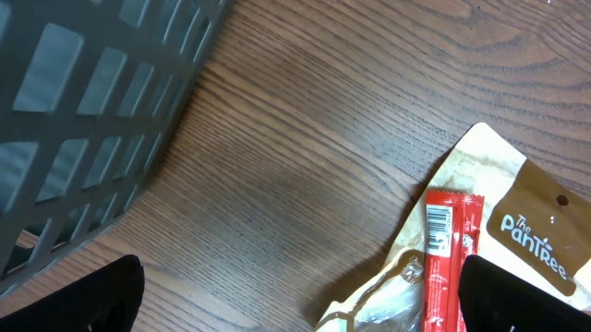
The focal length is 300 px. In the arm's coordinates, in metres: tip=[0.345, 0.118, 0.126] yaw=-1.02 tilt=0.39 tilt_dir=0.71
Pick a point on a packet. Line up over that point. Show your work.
Packet: pixel (534, 239)
Spot straight below the gripper: (307, 199)
Error right in the picture ≈ 0.151 m
Error up in the picture ≈ -0.020 m
Picture right, in the arm's axes = (cos(yaw), sin(yaw)) = (cos(-1.02), sin(-1.02)) = (0.523, -0.852)
Picture up, in the arm's axes = (-sin(yaw), cos(yaw)) = (0.852, 0.523)
Move = error right * picture right + error up * picture up = 0.151 * (0.523, -0.852) + (-0.020) * (0.852, 0.523) = (0.062, -0.139) m
New position = tip + move = (0.345, 0.118) + (0.062, -0.139) = (0.407, -0.021) m
Length of the move = sqrt(0.062^2 + (-0.139)^2) = 0.152 m
Lined up already (within 0.02 m)? 0.152 >= 0.02, so no
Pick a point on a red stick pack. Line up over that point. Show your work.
Red stick pack: pixel (454, 208)
Spot straight below the gripper: (307, 199)
Error right in the picture ≈ 0.096 m
Error up in the picture ≈ 0.001 m
Picture right, in the arm's axes = (cos(yaw), sin(yaw)) = (cos(-1.02), sin(-1.02)) = (0.523, -0.852)
Picture up, in the arm's axes = (-sin(yaw), cos(yaw)) = (0.852, 0.523)
Move = error right * picture right + error up * picture up = 0.096 * (0.523, -0.852) + 0.001 * (0.852, 0.523) = (0.051, -0.081) m
New position = tip + move = (0.345, 0.118) + (0.051, -0.081) = (0.396, 0.037) m
Length of the move = sqrt(0.051^2 + (-0.081)^2) = 0.096 m
Lined up already (within 0.02 m)? 0.096 >= 0.02, so no
